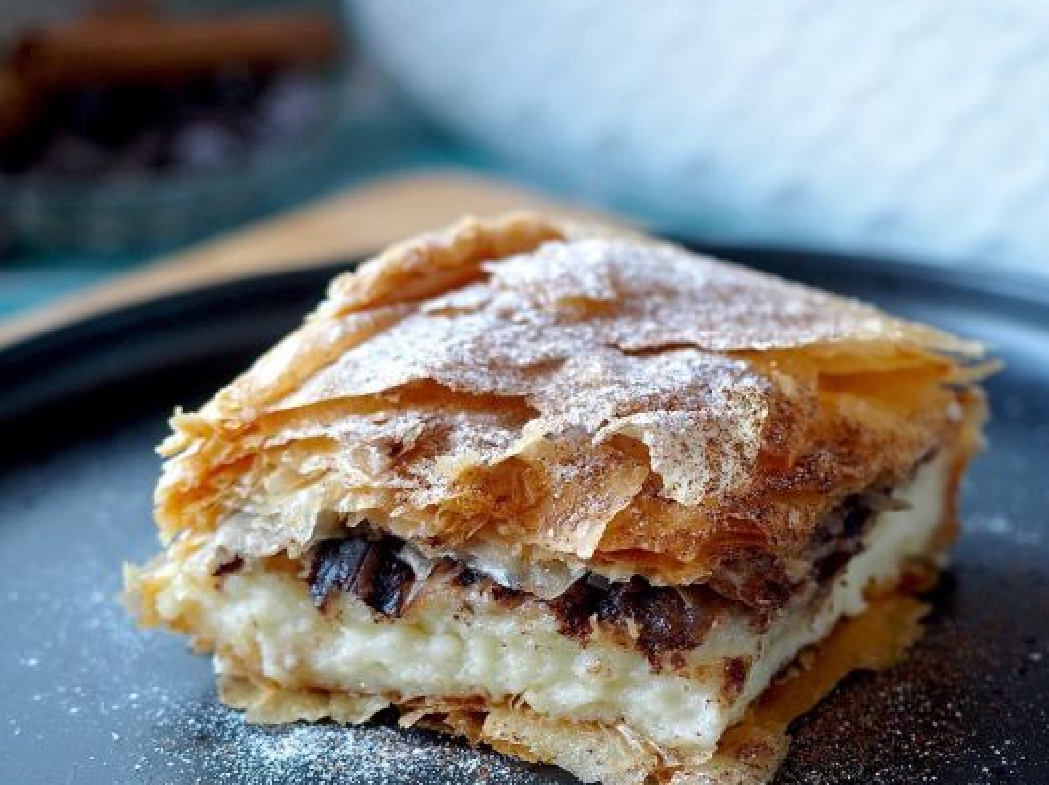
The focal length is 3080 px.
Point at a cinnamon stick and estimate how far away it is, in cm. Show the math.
Position in the image: (170, 46)
Endpoints: (12, 58), (335, 34)
Span in pixels = sqrt((335 - 12)^2 + (58 - 34)^2) = 324 px
Physical span ≈ 7.2 cm
Depth = focal length * physical span / span in pixels = 3080 * 7.2 / 324 = 68.4 cm
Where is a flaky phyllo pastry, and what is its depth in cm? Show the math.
Position in the image: (565, 504)
Endpoints: (158, 522), (961, 475)
Span in pixels = sqrt((961 - 158)^2 + (522 - 475)^2) = 804 px
Physical span ≈ 10.9 cm
Depth = focal length * physical span / span in pixels = 3080 * 10.9 / 804 = 41.8 cm
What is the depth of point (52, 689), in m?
0.42
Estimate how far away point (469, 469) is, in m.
0.41
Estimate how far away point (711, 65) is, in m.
0.60
